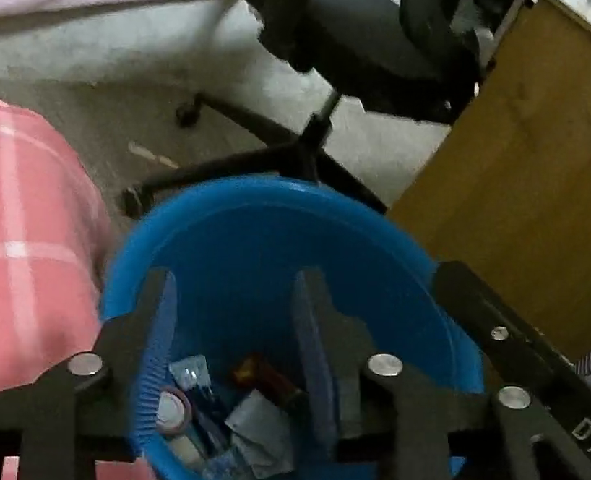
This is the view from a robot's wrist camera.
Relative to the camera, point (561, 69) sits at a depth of 18.4 in.
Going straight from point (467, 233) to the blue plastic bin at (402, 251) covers 12.2 in.
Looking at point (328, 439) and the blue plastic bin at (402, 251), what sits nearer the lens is point (328, 439).
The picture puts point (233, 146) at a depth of 43.9 in.
